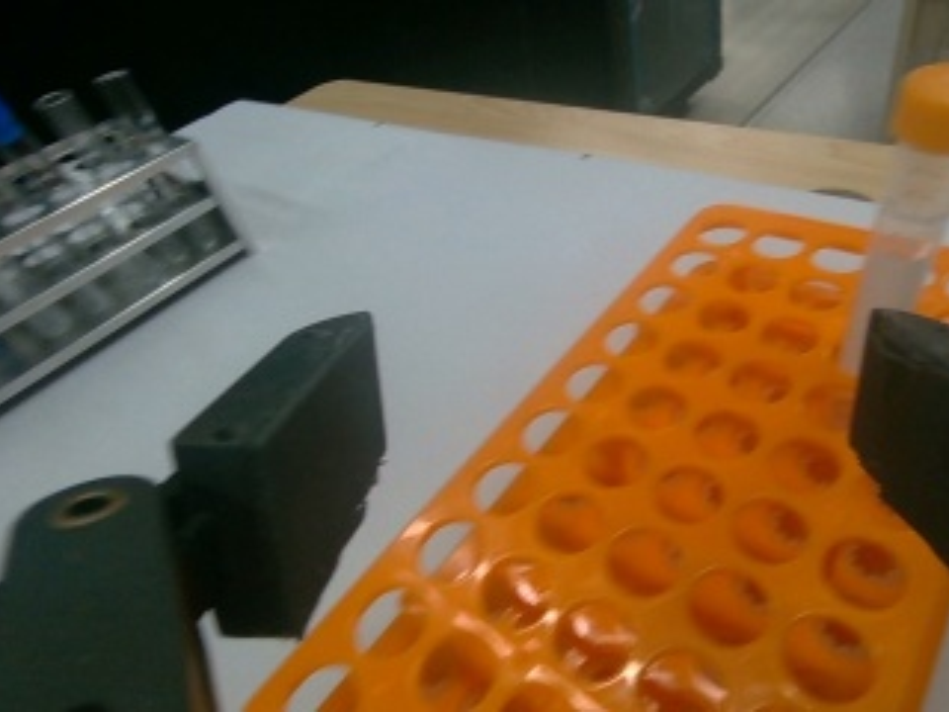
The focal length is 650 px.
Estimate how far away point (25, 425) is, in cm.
30.9
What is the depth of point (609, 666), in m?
0.141
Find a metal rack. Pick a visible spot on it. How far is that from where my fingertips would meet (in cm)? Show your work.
Where the fingertips would meet: at (622, 393), depth ≈ 11.2 cm
Metal rack: at (1, 357), depth ≈ 31.6 cm
Forward = object depth − fingertip depth = 31.6 − 11.2 = 20.4 cm
Right of the fingertips ≈ -29.0 cm
Down from the fingertips ≈ -0.6 cm
Distance = √(forward² + right² + down²) = √(20.4² + (-29.0)² + (-0.6)²) = 35.5 cm
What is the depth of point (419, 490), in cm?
24.4
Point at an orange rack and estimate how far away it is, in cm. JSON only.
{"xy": [656, 559], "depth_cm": 15.7}
